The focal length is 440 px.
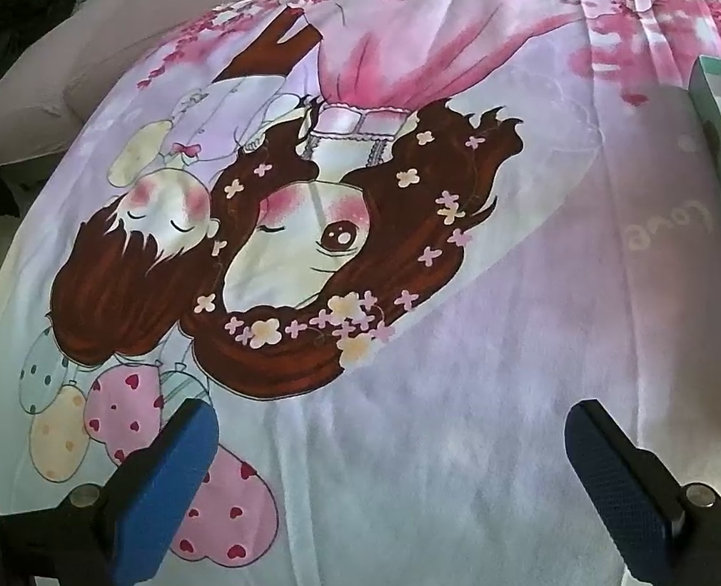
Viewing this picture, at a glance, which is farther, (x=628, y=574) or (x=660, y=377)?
(x=660, y=377)

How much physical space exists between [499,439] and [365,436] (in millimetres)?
55

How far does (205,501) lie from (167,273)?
0.13 m

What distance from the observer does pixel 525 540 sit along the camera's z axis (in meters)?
0.14

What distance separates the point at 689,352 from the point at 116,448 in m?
0.29

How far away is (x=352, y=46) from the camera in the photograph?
292mm

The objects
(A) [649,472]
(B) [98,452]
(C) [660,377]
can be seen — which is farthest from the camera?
(B) [98,452]

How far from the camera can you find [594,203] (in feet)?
0.62

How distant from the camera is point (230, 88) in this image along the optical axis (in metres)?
0.30

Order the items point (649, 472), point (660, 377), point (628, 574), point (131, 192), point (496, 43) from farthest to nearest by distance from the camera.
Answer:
1. point (131, 192)
2. point (496, 43)
3. point (660, 377)
4. point (628, 574)
5. point (649, 472)

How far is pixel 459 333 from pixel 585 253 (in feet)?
0.23

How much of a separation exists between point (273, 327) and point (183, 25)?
42.6 cm

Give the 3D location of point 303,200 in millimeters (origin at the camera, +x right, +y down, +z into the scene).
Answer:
(-32, -51, 241)

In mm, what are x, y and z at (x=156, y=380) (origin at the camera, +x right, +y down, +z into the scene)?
(-110, 47, 215)

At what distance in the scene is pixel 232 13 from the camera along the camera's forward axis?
1.280ft

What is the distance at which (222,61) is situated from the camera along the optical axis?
0.33m

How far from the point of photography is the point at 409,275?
0.20 m

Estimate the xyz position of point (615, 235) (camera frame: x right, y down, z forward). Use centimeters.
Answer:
(11.9, -2.6, 18.0)

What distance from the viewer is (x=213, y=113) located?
11.51 inches

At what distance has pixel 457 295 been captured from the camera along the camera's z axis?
7.57 inches

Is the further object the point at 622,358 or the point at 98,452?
the point at 98,452

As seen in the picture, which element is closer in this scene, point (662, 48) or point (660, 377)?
point (660, 377)

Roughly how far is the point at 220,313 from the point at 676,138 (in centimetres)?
27.3
